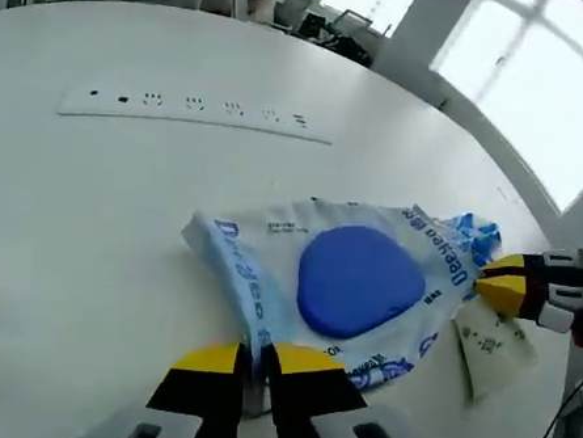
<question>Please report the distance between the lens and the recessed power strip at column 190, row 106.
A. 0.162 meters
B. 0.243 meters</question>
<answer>B. 0.243 meters</answer>
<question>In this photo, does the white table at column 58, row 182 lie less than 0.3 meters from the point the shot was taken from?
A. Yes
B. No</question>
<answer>A. Yes</answer>
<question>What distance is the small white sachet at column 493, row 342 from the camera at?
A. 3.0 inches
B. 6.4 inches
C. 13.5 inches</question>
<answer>B. 6.4 inches</answer>
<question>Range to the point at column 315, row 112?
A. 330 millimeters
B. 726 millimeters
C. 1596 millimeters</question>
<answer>A. 330 millimeters</answer>
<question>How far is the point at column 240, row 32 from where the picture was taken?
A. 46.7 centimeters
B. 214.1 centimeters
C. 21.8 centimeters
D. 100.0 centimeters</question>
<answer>A. 46.7 centimeters</answer>
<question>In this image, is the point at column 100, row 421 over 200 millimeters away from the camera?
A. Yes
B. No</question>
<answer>B. No</answer>
